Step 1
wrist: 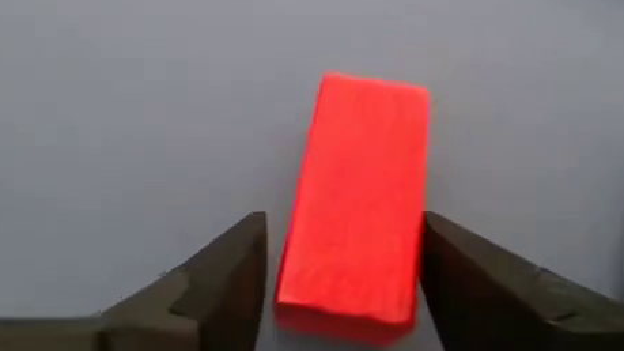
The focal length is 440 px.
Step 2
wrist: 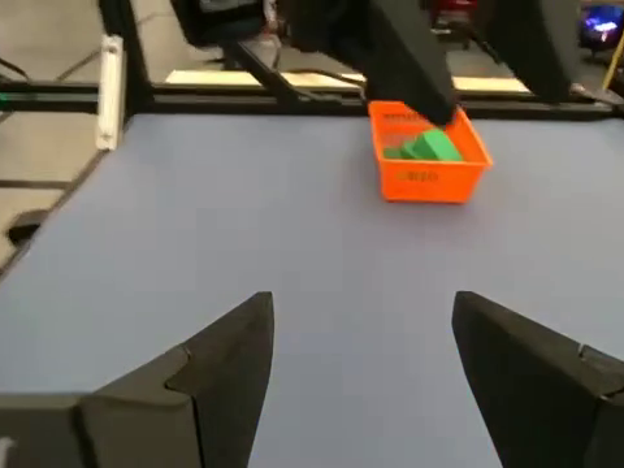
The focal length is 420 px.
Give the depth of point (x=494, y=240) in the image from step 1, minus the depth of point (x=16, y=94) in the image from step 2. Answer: -53.0 cm
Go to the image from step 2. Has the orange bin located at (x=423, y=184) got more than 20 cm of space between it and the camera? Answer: yes
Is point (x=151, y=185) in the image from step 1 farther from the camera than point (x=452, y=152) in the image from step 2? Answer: no
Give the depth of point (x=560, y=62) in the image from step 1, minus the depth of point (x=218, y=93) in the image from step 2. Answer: -49.1 cm
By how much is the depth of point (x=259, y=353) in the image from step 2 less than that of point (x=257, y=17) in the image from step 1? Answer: 8.2 cm
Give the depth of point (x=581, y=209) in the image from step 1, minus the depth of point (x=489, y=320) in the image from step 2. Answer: 5.3 cm
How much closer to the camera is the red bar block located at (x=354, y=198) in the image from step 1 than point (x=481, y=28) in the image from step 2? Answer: 4.3 cm
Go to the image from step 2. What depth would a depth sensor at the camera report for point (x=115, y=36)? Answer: 54.8 cm
